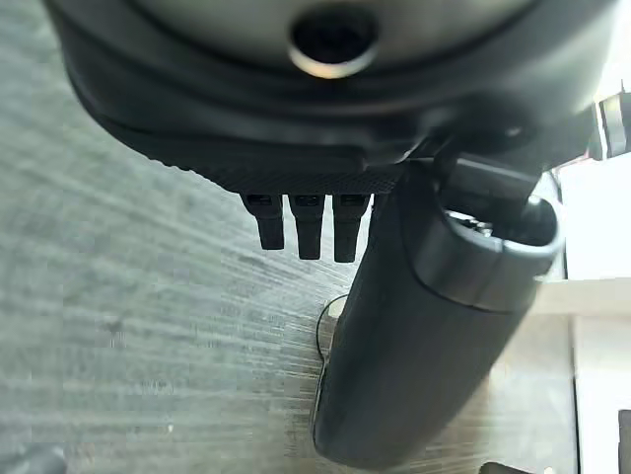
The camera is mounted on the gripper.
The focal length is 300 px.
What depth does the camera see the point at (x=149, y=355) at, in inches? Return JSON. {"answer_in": 21.0}
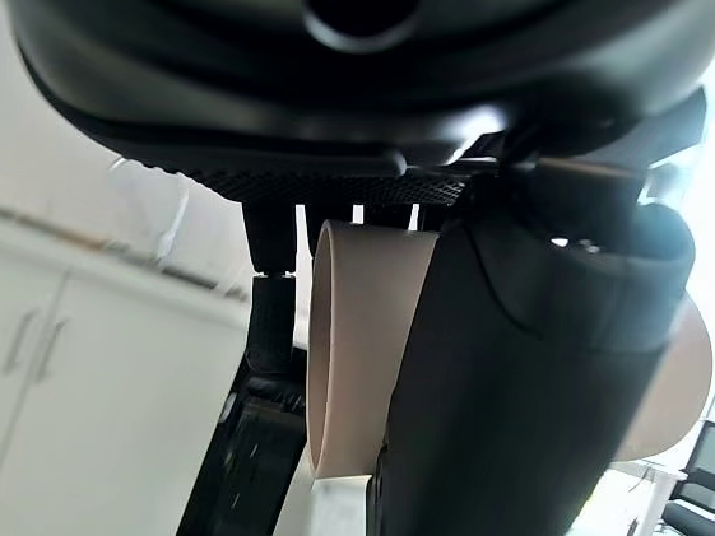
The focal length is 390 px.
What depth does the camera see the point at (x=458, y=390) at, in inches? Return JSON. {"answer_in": 2.5}
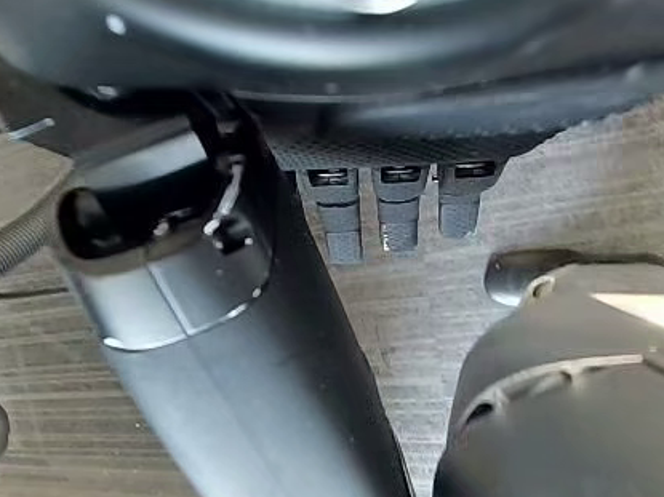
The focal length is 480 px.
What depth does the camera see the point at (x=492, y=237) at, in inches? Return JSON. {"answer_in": 23.2}
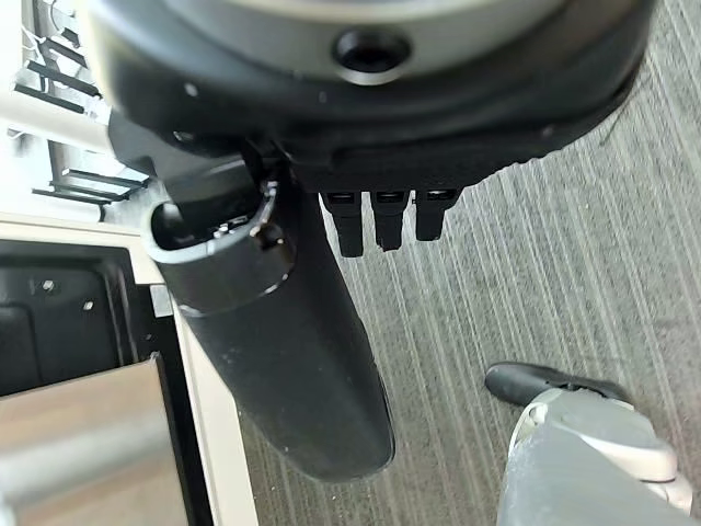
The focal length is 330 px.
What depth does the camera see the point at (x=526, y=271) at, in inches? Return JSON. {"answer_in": 21.4}
